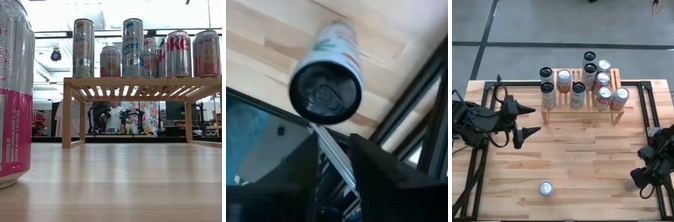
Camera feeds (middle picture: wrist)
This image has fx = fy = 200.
### In 3D, how far are the fingertips from the white can at (326, 78)?
(A) 1.3 centimetres
(B) 5.4 centimetres
(C) 0.6 centimetres
(D) 2.6 centimetres
B

